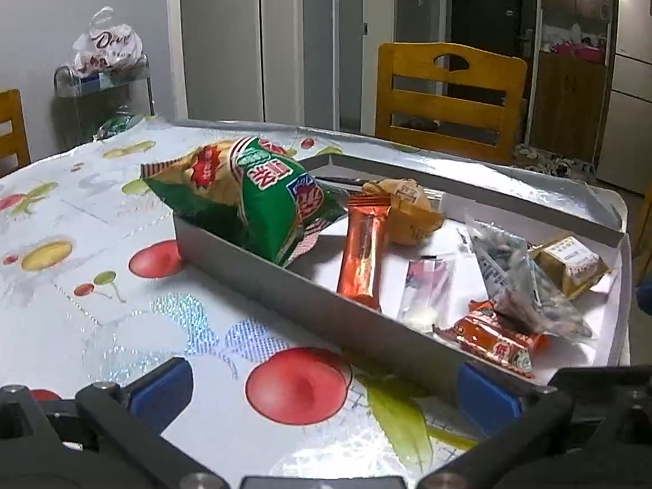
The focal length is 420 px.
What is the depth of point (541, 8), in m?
2.605
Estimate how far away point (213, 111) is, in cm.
269.1
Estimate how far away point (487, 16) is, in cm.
314.4
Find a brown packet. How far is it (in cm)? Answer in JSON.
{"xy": [413, 221], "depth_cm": 29.5}
